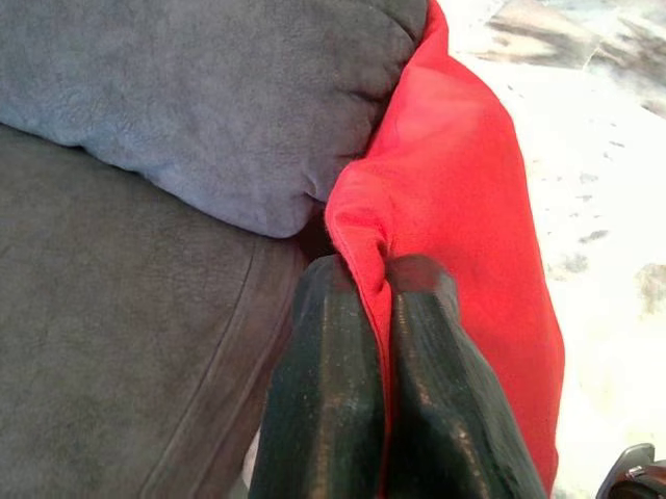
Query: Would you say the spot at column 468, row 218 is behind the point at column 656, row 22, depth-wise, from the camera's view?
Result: Nope
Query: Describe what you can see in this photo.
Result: A gripper with two dark fingers is at a piece of red fabric, with part of the fabric between the fingers. On the left is grey and brownish padded furniture that looks like a sofa. On the right is a bright, pale floor with darker patches, and part of a dark, shiny object shows in the bottom right corner.
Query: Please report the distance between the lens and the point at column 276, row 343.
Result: 29.3 cm
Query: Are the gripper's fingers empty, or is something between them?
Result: Red fabric is between them
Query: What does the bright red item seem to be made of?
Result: Cloth or fabric
